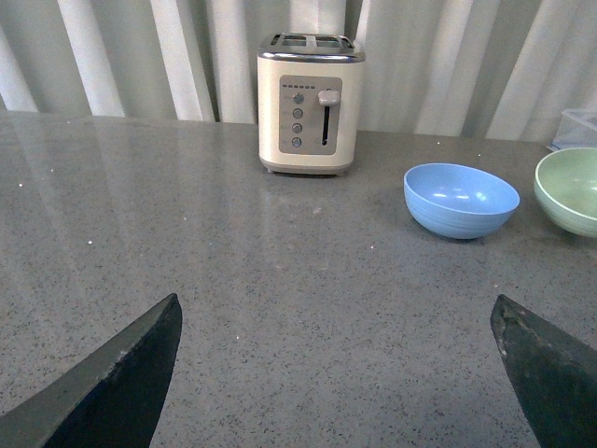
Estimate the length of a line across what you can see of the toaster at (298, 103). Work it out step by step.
Actual size ≈ 14.2 cm
Opposite edges: (258, 102), (359, 106)
Apparent size = √((359 - 258)² + (106 - 102)²) = 101 px
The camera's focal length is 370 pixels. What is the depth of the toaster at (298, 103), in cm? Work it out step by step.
Distance from the camera = focal length × actual size / apparent size = 370 × 14.2 / 101 = 52.0 cm
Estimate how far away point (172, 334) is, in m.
0.09
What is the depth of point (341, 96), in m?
0.50
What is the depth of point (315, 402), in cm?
26.8
